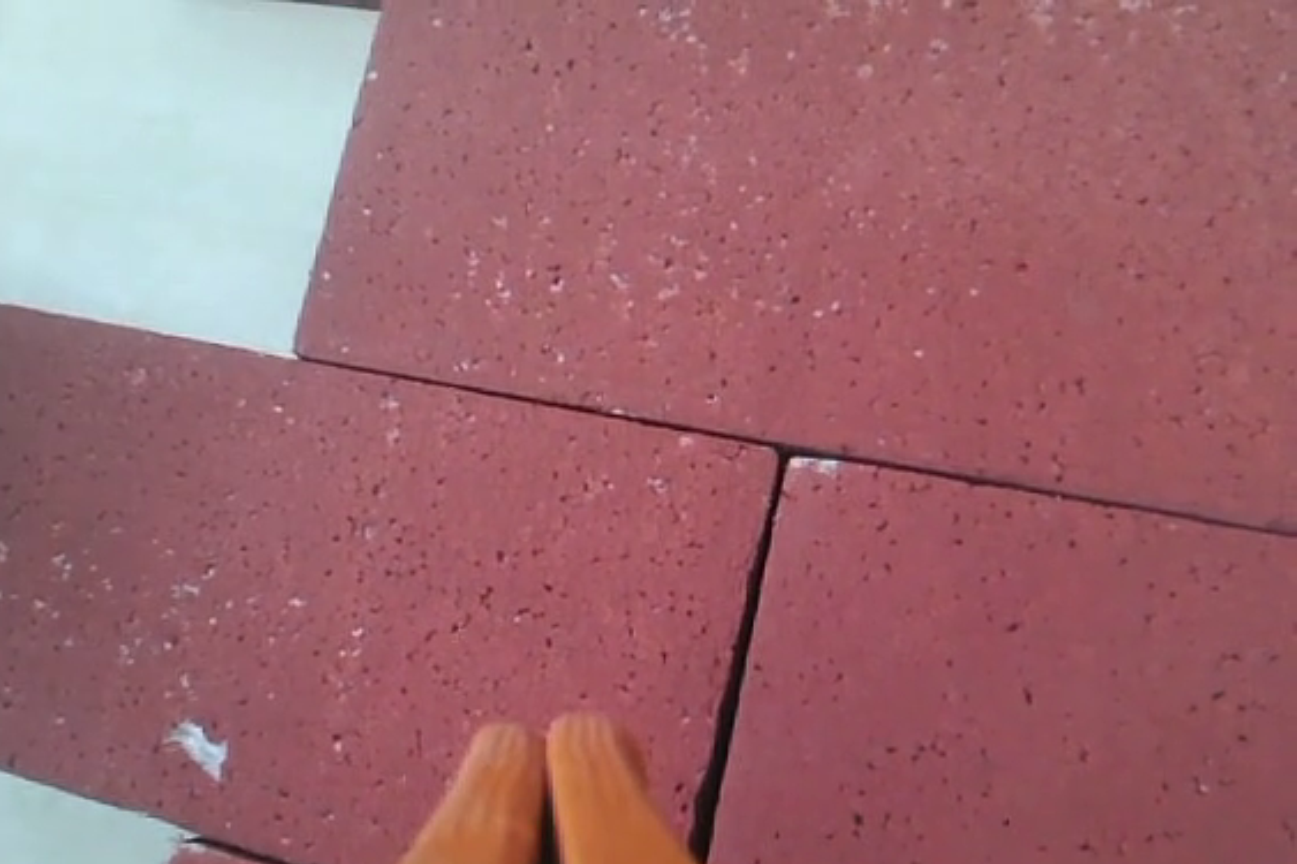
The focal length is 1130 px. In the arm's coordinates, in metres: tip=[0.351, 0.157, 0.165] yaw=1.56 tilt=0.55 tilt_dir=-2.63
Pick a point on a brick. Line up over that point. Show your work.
Brick: pixel (1007, 816)
Going straight down, the gripper lands at: (724, 720)
Offset right in the picture ≈ 0.056 m
Offset up in the picture ≈ -0.017 m
Picture right, in the arm's axes = (cos(yaw), sin(yaw)) = (cos(1.56), sin(1.56)) = (0.011, 1.000)
Picture up, in the arm's axes = (-sin(yaw), cos(yaw)) = (-1.000, 0.011)
Move = offset right × picture right + offset up × picture up = 0.056 × (0.011, 1.000) + (-0.017) × (-1.000, 0.011) = (0.018, 0.056) m
Goal = tip + move = (0.351, 0.157) + (0.018, 0.056) = (0.369, 0.213) m
Length of the move = √(0.018² + 0.056²) = 0.059 m
Lined up before the move (within 0.02 m)? 0.059 ≥ 0.02, so no
